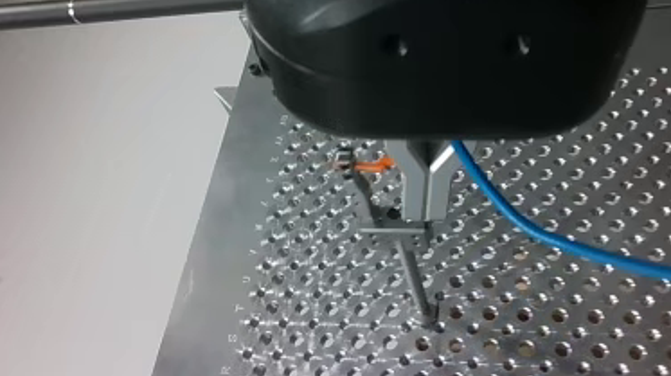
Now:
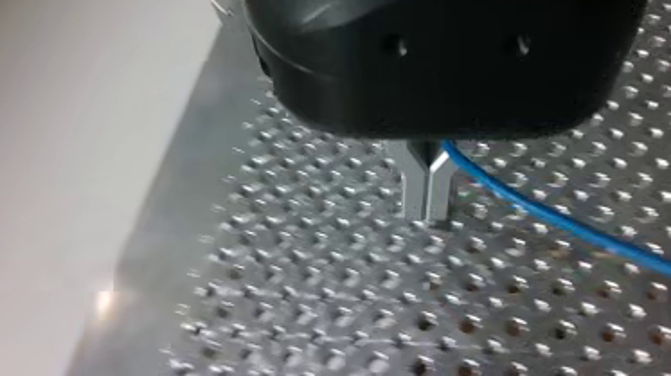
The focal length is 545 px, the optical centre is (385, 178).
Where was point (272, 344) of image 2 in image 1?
out of view
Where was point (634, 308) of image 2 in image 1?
out of view
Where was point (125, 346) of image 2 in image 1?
out of view
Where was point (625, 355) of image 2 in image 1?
out of view
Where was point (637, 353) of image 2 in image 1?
out of view
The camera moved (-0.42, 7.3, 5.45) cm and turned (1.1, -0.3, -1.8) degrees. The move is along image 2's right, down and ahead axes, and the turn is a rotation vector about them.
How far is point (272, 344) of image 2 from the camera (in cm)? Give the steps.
In image 1: out of view, so can't triangulate
Estimated depth ≈ 25.8 cm
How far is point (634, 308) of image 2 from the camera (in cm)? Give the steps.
In image 1: out of view, so can't triangulate
Estimated depth ≈ 24.2 cm
